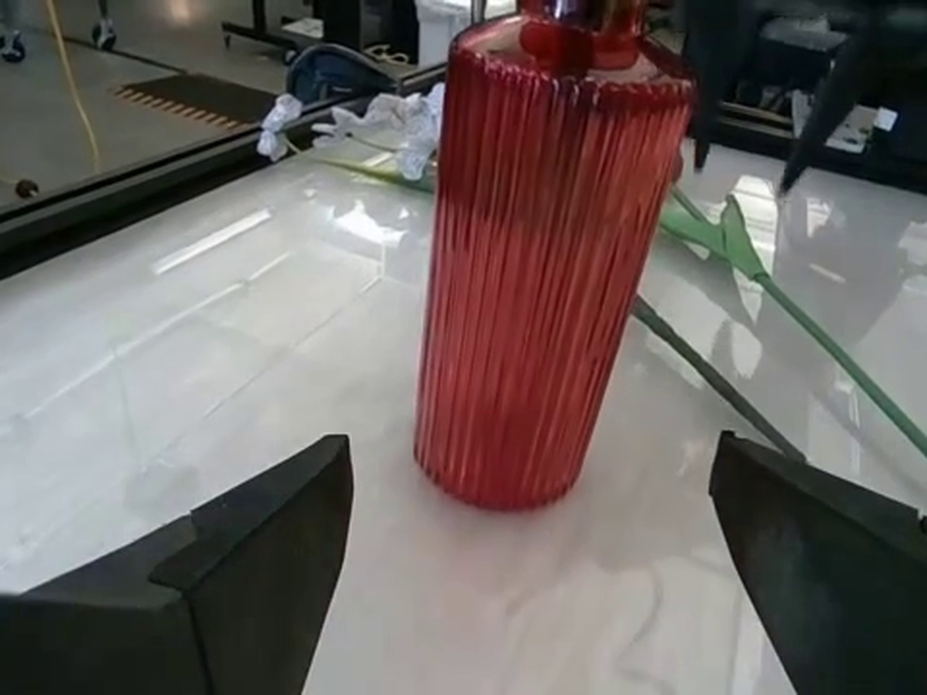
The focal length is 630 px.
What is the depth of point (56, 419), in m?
0.182
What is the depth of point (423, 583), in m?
0.155
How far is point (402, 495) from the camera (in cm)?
17.5
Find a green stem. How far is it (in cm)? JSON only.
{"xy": [910, 431], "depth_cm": 22.3}
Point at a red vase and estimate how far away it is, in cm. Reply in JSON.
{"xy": [566, 93], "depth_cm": 11.3}
